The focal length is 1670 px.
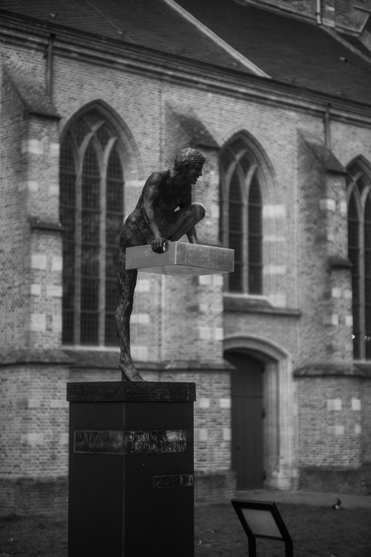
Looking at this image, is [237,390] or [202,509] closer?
[202,509]

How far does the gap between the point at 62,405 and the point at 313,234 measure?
11.0 meters

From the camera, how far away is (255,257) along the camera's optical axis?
131 ft

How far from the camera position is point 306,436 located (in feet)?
128

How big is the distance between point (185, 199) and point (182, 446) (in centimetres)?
239

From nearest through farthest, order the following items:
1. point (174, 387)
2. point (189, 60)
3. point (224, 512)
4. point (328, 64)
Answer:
point (174, 387) → point (224, 512) → point (189, 60) → point (328, 64)

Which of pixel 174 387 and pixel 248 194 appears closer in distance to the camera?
pixel 174 387

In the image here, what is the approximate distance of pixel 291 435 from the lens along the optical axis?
128 feet

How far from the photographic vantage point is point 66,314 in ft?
112

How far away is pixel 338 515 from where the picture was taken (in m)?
29.0

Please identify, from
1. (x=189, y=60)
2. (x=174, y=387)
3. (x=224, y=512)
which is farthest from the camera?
(x=189, y=60)

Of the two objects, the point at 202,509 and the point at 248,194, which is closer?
the point at 202,509

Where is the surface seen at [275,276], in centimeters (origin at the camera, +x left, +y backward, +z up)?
(-214, -3979, 5)

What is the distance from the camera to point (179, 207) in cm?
1630

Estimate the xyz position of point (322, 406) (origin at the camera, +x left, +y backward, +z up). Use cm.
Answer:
(-317, -3867, -294)

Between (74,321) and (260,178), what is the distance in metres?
7.86

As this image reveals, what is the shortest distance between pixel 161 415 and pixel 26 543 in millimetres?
8061

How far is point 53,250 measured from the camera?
102 feet

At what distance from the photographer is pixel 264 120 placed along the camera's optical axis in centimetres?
3993

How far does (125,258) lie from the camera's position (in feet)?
52.1

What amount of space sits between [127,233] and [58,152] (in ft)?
53.6

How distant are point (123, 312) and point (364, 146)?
28.2m

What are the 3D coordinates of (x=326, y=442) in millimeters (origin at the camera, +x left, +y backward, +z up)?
(-3242, -38449, -3771)
